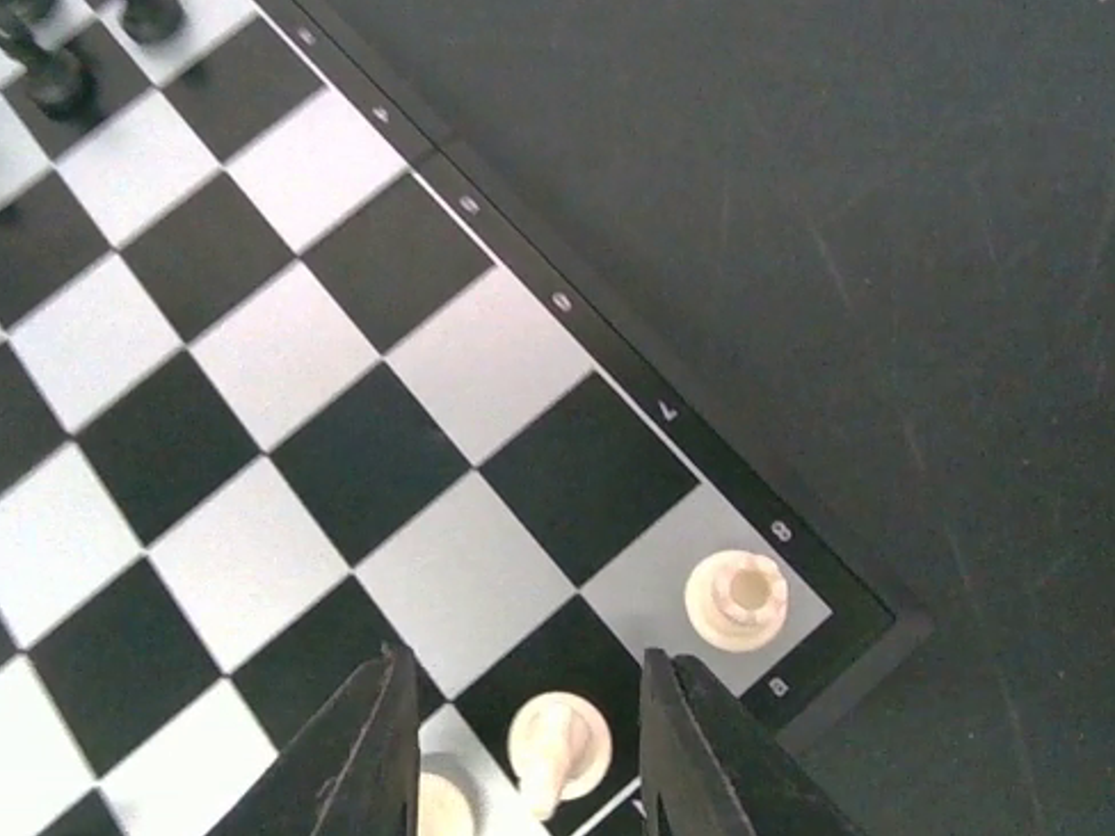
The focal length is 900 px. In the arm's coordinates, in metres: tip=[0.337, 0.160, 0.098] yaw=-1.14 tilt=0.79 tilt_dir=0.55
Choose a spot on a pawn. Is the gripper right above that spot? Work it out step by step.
Pawn: at (58, 78)
Where the gripper would land: (569, 706)
Offset right in the image ≈ -0.122 m
Offset up in the image ≈ 0.144 m
Image right, in the arm's axes = (cos(yaw), sin(yaw)) = (cos(-1.14), sin(-1.14)) = (0.418, -0.909)
Image up, in the arm's axes = (-sin(yaw), cos(yaw)) = (0.909, 0.418)
Move = offset right × image right + offset up × image up = -0.122 × (0.418, -0.909) + 0.144 × (0.909, 0.418) = (0.080, 0.171) m
New position = tip + move = (0.337, 0.160) + (0.080, 0.171) = (0.417, 0.331) m
Length of the move = √(0.080² + 0.171²) = 0.189 m
Lined up (within 0.02 m)? 0.189 ≥ 0.02, so no
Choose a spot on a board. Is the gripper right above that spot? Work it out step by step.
Board: at (209, 405)
Where the gripper would land: (569, 706)
Offset right in the image ≈ -0.077 m
Offset up in the image ≈ 0.061 m
Image right, in the arm's axes = (cos(yaw), sin(yaw)) = (cos(-1.14), sin(-1.14)) = (0.418, -0.909)
Image up, in the arm's axes = (-sin(yaw), cos(yaw)) = (0.909, 0.418)
Move = offset right × image right + offset up × image up = -0.077 × (0.418, -0.909) + 0.061 × (0.909, 0.418) = (0.023, 0.095) m
New position = tip + move = (0.337, 0.160) + (0.023, 0.095) = (0.360, 0.255) m
Length of the move = √(0.023² + 0.095²) = 0.098 m
Lined up (within 0.02 m)? 0.098 ≥ 0.02, so no
